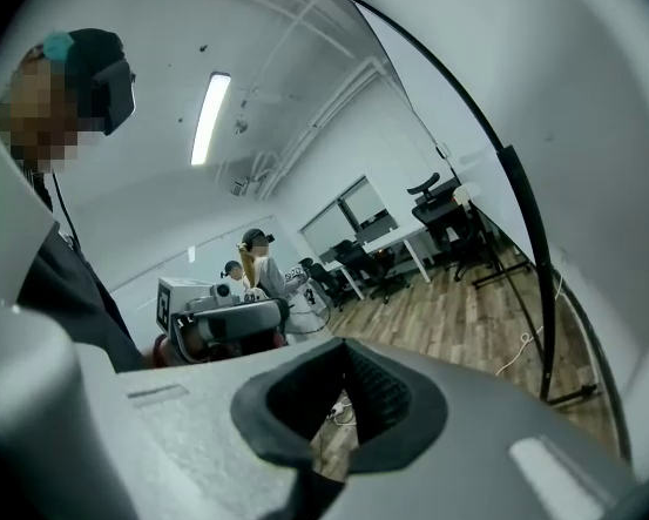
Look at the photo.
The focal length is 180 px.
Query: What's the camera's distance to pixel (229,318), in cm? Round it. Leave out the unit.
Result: 17
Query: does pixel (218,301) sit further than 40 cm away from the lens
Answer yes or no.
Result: No.
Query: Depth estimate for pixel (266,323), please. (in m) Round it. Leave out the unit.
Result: 0.17
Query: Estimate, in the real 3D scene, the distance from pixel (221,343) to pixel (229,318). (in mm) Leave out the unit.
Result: 39
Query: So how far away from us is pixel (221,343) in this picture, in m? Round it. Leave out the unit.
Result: 0.18
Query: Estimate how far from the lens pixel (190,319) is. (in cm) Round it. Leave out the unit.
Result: 18
